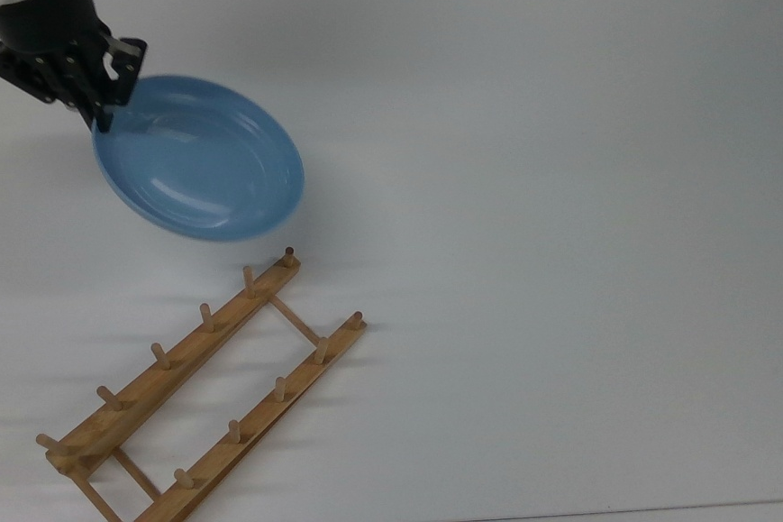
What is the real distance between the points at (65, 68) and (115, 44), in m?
0.050
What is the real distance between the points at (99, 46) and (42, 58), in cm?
4.7
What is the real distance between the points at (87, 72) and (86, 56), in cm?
2.0
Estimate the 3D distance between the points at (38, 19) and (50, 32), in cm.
1.4
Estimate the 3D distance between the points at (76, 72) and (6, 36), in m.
0.066
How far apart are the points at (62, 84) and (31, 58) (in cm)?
3.6
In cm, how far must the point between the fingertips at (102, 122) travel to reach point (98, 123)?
1.7
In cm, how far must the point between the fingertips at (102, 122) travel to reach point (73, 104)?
4.3
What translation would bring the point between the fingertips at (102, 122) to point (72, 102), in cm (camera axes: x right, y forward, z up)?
-1.4, -4.2, 1.3
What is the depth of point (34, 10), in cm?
55.8
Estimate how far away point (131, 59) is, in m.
0.627
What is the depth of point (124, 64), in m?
0.629
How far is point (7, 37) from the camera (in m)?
0.583
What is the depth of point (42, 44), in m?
0.584
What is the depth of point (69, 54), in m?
0.620
